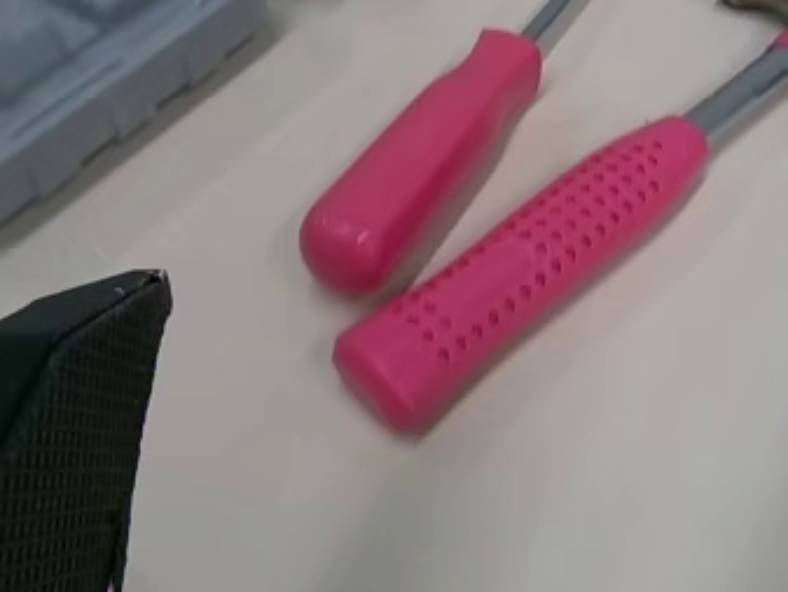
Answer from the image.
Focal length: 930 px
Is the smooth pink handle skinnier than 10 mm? nope
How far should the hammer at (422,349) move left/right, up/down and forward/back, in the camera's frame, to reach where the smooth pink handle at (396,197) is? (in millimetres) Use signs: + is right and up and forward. -5, 30, 19
